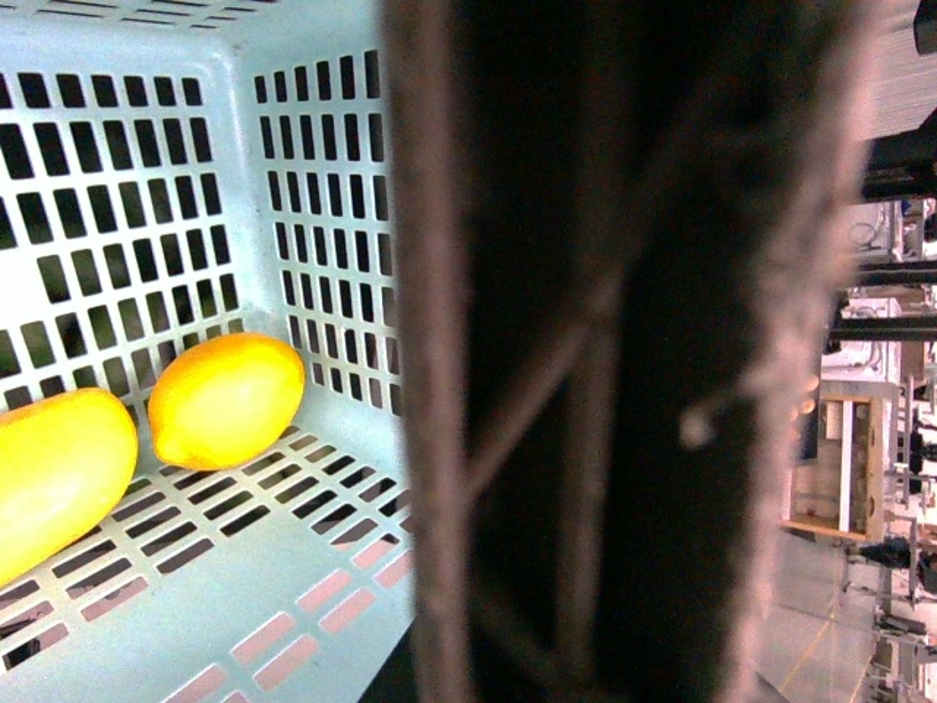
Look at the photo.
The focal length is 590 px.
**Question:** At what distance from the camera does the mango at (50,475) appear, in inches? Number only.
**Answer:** 9.3

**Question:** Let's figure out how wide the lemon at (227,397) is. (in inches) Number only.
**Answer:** 3.0

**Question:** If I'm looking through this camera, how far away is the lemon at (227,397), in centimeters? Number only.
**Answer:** 28.6

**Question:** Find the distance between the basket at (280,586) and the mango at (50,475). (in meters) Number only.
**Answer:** 0.105

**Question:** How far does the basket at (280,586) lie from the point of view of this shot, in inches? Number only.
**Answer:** 10.1

